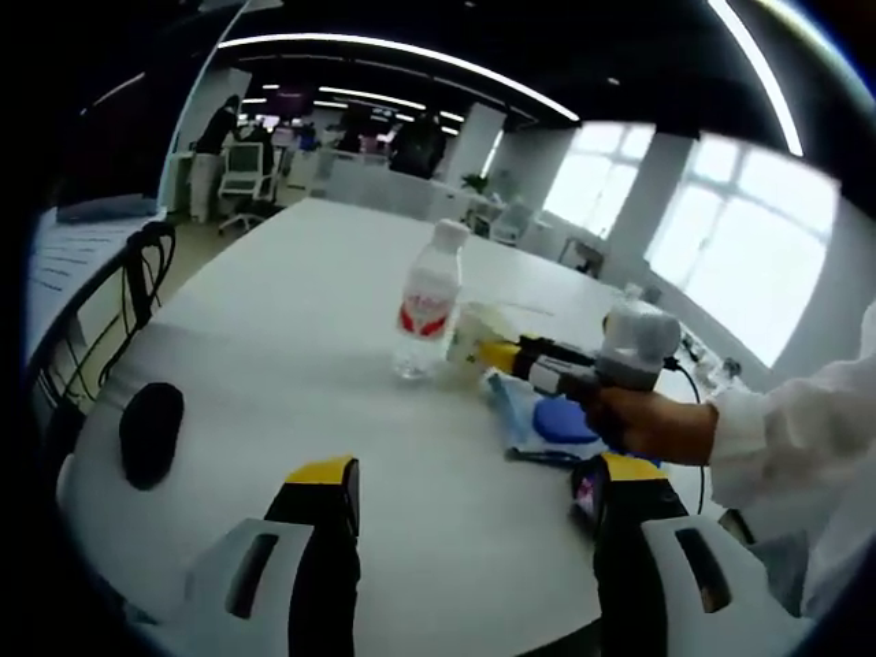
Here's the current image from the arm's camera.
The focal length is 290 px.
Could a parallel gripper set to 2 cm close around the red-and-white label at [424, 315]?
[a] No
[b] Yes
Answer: [a]
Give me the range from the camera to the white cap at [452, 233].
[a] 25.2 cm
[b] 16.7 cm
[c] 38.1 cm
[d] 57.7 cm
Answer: [a]
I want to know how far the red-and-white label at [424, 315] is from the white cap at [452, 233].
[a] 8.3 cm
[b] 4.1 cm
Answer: [a]
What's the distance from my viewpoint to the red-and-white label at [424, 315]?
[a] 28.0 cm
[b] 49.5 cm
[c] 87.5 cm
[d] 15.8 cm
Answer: [a]
